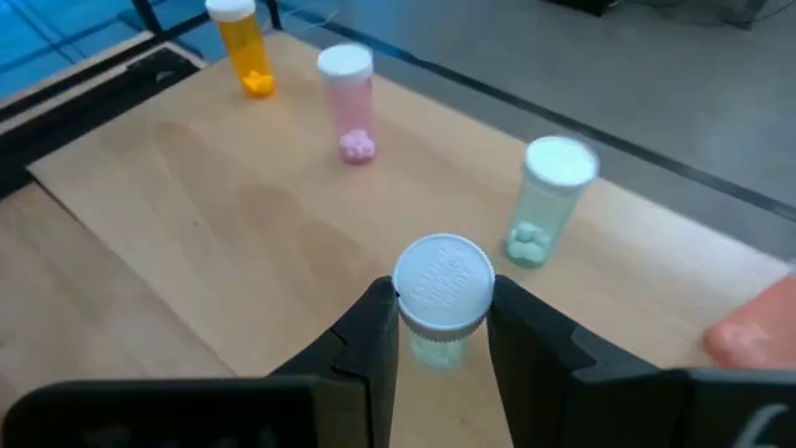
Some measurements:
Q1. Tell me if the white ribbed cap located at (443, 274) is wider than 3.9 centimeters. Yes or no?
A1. no

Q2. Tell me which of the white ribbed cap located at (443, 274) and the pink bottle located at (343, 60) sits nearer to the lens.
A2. the white ribbed cap

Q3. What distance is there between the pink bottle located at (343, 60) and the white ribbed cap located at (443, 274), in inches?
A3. 5.3 inches

